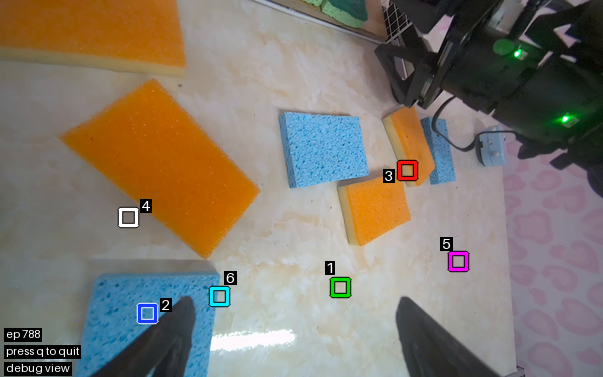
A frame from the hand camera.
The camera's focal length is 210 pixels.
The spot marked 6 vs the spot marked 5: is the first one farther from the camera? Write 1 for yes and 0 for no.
0
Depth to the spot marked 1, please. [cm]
25.1 centimeters
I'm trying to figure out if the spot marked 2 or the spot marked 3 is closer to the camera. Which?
the spot marked 2
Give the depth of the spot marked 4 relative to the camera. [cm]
15.3 centimeters
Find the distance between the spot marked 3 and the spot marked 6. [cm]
31.5 centimeters
